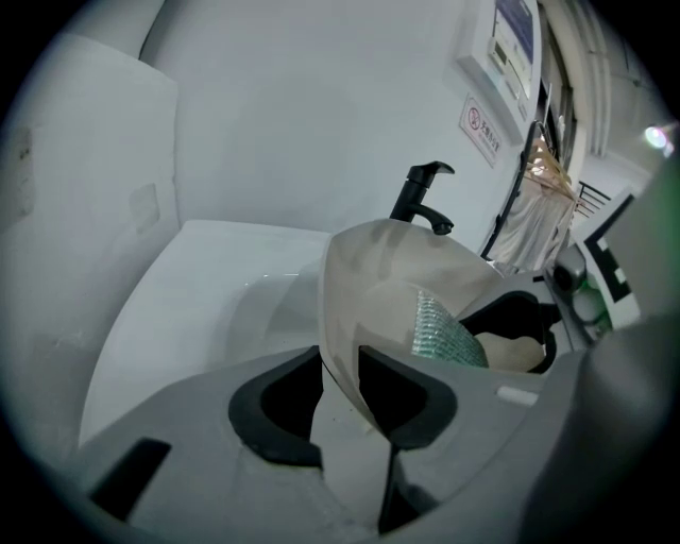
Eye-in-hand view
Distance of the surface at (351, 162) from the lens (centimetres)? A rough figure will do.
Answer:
27 centimeters
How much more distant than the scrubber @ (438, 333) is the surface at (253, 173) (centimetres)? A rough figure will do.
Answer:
12 centimeters
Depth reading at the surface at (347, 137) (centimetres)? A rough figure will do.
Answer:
24 centimeters
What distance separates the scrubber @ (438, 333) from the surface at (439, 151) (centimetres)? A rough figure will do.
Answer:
42 centimeters
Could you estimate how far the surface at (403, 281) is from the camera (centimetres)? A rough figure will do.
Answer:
25 centimeters
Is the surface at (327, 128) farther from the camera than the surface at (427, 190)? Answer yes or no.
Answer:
No
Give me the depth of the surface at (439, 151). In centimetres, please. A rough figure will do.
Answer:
30 centimeters
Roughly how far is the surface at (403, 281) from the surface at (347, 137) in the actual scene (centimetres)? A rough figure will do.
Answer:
27 centimeters
